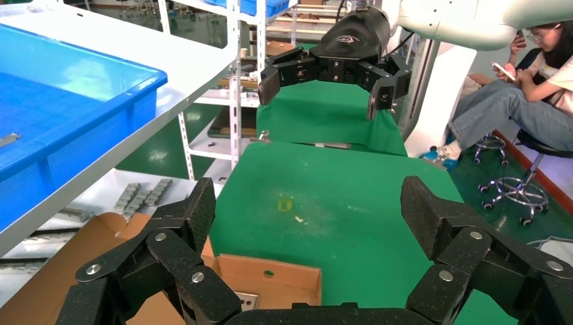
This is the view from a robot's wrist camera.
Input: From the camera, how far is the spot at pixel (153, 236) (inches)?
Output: Looks like 4.2 inches.
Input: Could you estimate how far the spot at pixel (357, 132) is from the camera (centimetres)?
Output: I'd estimate 136.8 centimetres.
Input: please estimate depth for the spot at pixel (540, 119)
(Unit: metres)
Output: Somewhere near 1.634 metres.
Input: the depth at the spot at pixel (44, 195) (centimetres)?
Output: 26.1 centimetres from the camera.
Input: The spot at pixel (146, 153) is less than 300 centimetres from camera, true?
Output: Yes
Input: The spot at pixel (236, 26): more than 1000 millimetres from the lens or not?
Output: No
